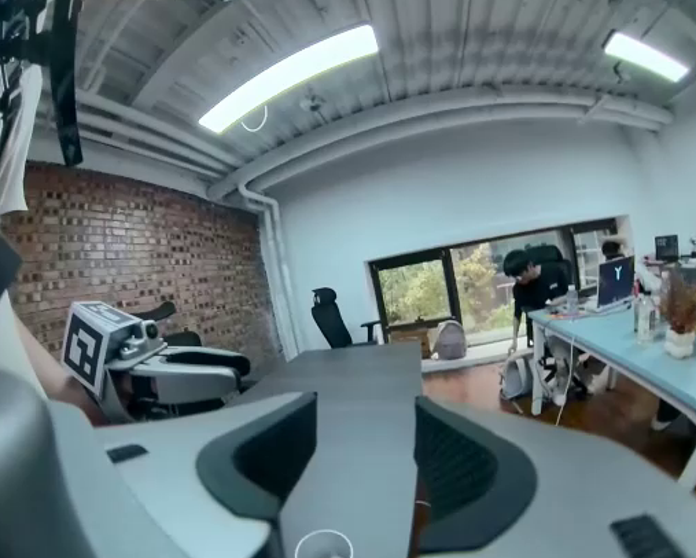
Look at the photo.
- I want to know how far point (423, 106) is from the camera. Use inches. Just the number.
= 52.1
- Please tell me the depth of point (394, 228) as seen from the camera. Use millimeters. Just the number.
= 2164
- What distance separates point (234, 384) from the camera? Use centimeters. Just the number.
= 16.2
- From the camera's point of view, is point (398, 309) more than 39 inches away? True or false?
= True.
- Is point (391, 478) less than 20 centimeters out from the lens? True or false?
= False.
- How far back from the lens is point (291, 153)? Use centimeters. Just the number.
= 171.4
